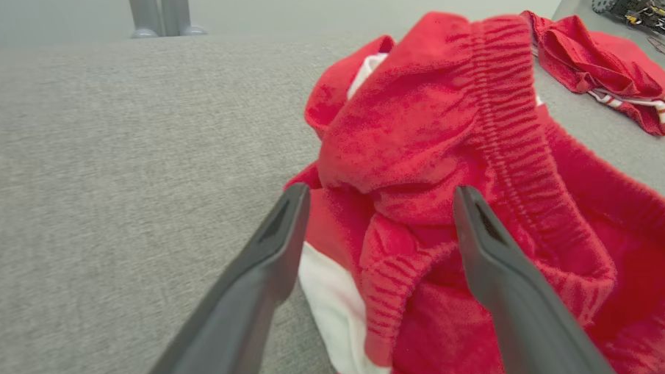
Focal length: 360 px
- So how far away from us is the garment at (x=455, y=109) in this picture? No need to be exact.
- 100 mm
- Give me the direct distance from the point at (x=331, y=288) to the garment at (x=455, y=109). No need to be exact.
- 78 mm
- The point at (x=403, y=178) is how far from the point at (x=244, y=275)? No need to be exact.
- 50 mm
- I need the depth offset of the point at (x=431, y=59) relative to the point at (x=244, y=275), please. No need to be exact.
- 21 mm
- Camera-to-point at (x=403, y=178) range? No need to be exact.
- 101 mm
